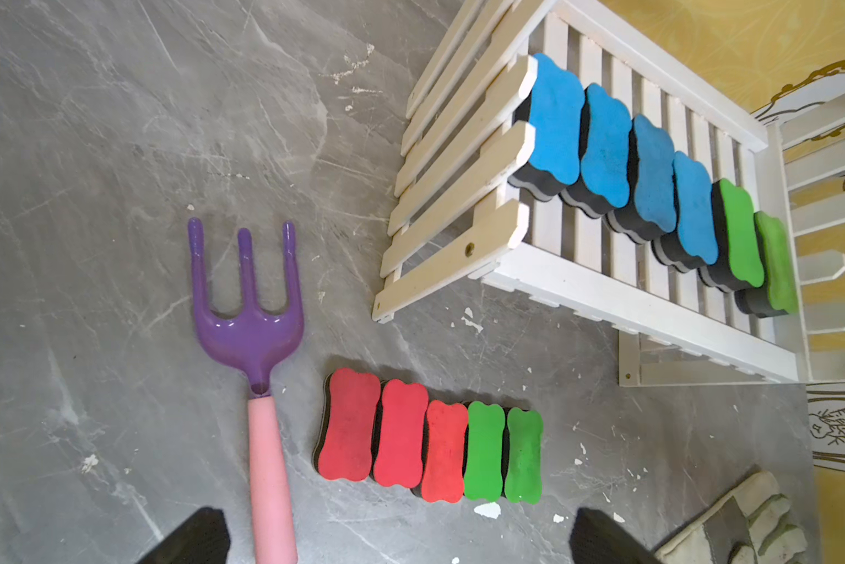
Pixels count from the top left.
To be in line with the red eraser at (400, 467), the fingertips should slide 0.005 meters to the right.
In this image, the purple garden fork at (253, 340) sits on the gripper's left.
